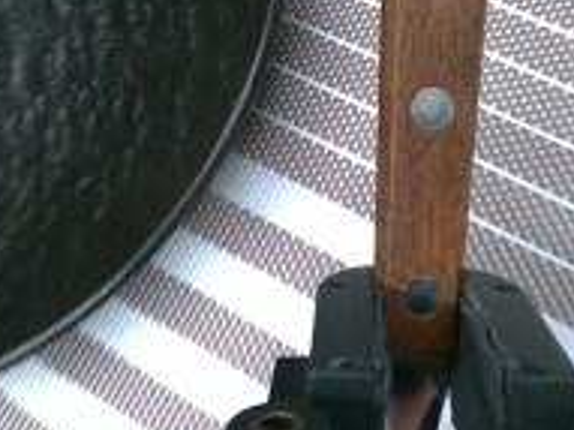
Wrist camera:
Let me know the depth of the brown wooden handle. Answer in a sentence.
=> The brown wooden handle is at a depth of 7.5 cm.
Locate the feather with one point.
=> I don't see the feather anywhere in the frame.
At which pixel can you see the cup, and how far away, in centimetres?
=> I don't see any cup in this image.
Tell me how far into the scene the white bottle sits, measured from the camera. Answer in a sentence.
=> I can't find the white bottle in this picture.
